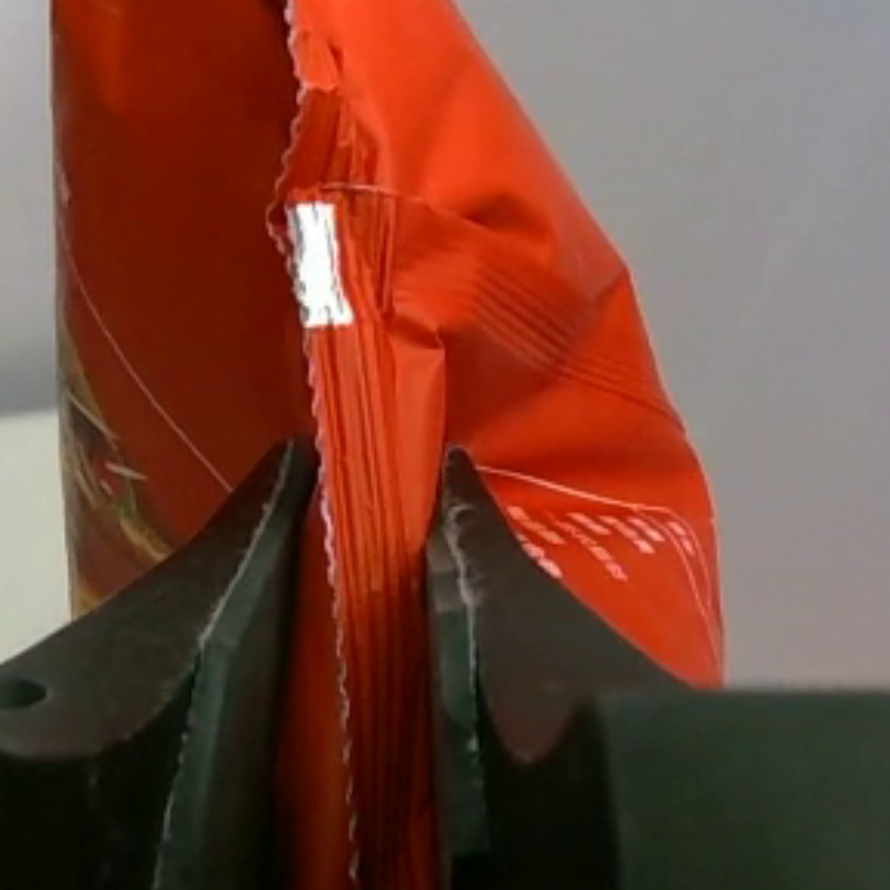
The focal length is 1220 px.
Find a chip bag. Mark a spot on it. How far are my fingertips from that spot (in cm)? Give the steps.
Where the fingertips would meet: pixel (373, 471), depth ≈ 14.9 cm
Chip bag: pixel (322, 233), depth ≈ 11.1 cm
Forward = object depth - fingertip depth = 11.1 - 14.9 = -3.8 cm
Right of the fingertips ≈ -0.3 cm
Down from the fingertips ≈ -2.6 cm
Distance = √(forward² + right² + down²) = √((-3.8)² + (-0.3)² + (-2.6)²) = 4.6 cm
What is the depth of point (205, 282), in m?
0.133
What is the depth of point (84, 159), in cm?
14.4
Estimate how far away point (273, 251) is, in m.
0.125
